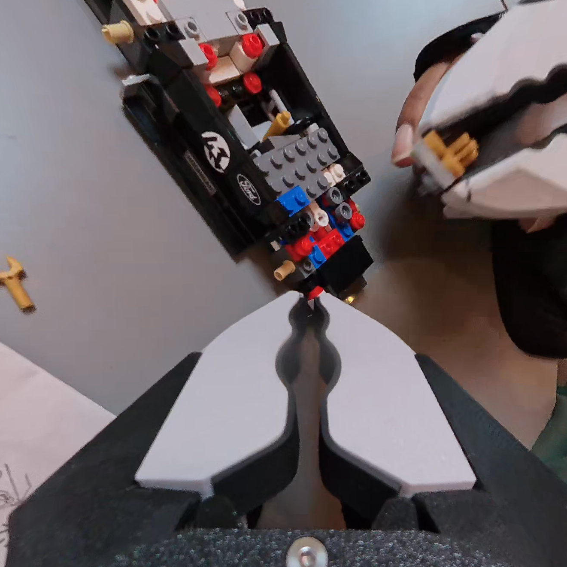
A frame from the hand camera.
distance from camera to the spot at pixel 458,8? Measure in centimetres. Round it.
about 35 centimetres
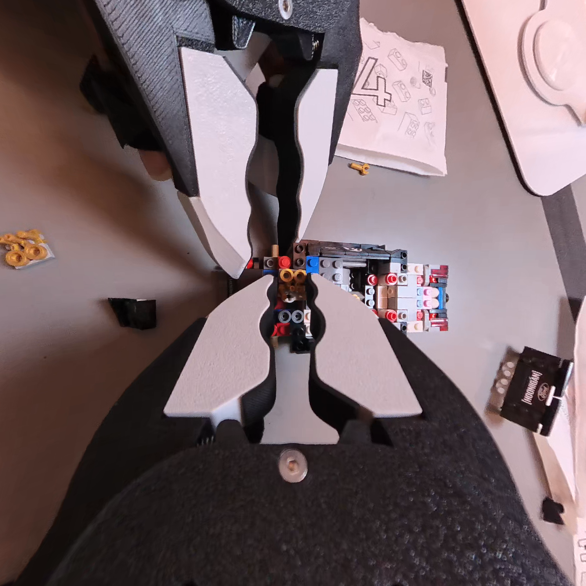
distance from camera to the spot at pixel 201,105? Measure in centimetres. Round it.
about 8 centimetres
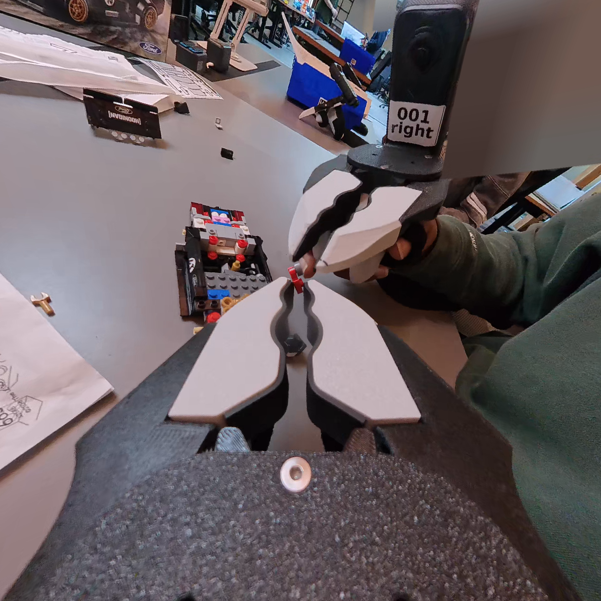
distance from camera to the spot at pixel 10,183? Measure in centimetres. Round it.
about 18 centimetres
